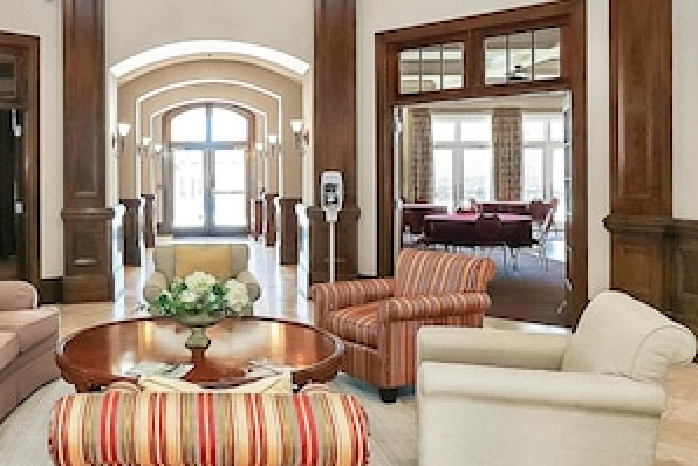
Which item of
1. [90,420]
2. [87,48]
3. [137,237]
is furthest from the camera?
[137,237]

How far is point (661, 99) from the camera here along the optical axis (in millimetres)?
6035

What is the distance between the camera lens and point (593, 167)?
653cm

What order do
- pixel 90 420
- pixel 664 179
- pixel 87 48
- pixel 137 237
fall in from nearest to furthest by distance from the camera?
pixel 90 420, pixel 664 179, pixel 87 48, pixel 137 237

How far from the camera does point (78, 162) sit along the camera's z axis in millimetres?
7265

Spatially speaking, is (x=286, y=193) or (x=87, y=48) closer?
(x=87, y=48)

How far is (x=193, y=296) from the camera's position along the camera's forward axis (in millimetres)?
3670

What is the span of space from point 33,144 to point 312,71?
2.92 meters

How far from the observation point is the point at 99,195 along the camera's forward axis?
292 inches

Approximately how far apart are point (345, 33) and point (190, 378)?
5.00 meters

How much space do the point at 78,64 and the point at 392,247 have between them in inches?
142

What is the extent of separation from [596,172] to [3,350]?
188 inches

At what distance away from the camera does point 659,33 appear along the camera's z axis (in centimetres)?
598

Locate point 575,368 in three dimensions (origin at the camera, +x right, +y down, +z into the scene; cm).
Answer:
(90, 55, 344)

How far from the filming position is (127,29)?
736 centimetres

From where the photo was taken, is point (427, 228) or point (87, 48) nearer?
point (87, 48)

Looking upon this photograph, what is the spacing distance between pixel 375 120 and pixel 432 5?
3.91 feet

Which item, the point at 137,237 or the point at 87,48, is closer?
the point at 87,48

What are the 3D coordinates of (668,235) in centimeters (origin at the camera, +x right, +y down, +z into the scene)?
(225, -1, 610)

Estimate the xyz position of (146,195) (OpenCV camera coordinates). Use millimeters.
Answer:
(-3972, -728, 14274)

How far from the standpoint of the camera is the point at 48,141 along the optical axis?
7117mm

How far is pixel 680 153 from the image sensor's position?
6.02m

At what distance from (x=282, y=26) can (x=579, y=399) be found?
5.52 m
